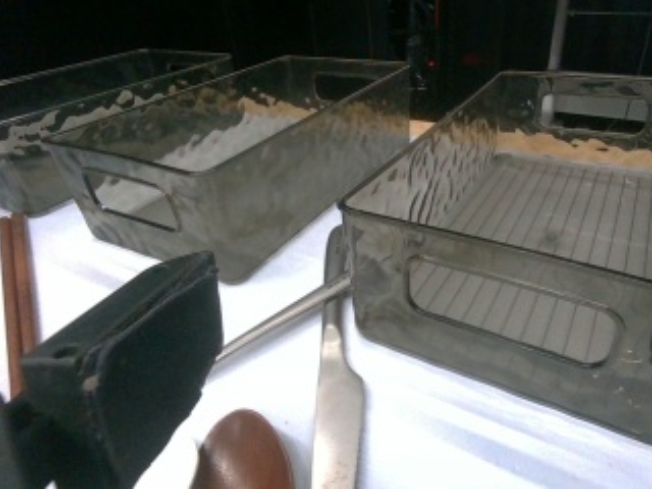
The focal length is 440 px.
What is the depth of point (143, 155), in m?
0.357
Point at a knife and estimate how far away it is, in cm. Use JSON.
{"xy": [335, 432], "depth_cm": 18.2}
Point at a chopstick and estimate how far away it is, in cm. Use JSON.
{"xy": [17, 280], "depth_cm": 28.1}
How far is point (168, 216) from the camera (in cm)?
34.9
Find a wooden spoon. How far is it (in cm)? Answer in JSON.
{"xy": [243, 453], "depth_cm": 16.2}
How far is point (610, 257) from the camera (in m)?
0.275
